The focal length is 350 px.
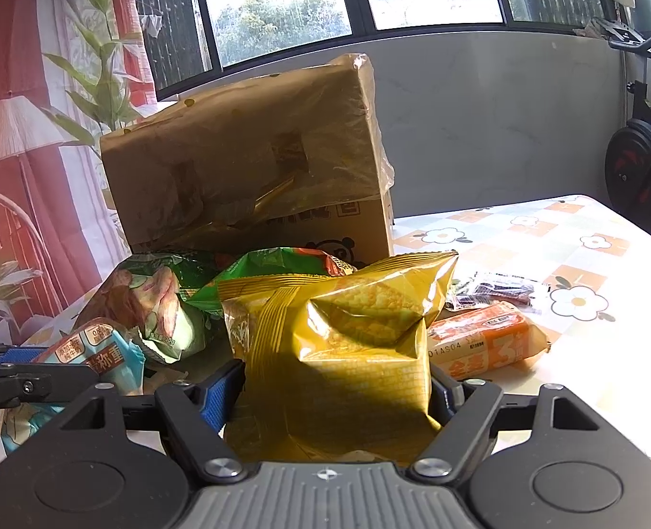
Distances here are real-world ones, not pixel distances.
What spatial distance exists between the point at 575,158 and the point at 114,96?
1902mm

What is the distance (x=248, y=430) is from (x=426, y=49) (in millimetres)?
1628

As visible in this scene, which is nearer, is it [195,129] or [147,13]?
[195,129]

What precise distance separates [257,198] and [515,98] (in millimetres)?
1555

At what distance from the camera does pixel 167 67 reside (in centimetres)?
157.5

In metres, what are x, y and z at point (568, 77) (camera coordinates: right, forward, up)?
(1.165, 1.245, 0.915)

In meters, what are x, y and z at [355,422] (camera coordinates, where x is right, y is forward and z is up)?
(0.009, 0.097, -0.046)

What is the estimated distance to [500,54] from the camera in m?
1.27

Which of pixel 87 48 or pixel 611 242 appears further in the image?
pixel 87 48

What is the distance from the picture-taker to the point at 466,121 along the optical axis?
1423 mm

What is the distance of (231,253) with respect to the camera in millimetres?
336

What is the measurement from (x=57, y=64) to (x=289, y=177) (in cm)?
68.9

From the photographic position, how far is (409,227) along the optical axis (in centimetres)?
50.9

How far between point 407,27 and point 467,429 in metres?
1.78

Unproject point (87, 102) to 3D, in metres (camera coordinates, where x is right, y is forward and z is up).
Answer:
(-0.542, 0.618, 0.374)

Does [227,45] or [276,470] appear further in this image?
[227,45]

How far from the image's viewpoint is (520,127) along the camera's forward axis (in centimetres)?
139.6

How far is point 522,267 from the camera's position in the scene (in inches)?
12.91

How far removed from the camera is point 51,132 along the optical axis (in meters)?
0.53

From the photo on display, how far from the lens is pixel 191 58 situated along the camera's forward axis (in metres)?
1.55

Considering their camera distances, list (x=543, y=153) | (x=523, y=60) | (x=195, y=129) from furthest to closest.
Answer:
1. (x=543, y=153)
2. (x=523, y=60)
3. (x=195, y=129)

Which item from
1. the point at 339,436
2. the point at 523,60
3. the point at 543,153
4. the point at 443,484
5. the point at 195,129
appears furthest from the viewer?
the point at 543,153

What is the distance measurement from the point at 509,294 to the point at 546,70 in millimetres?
1612
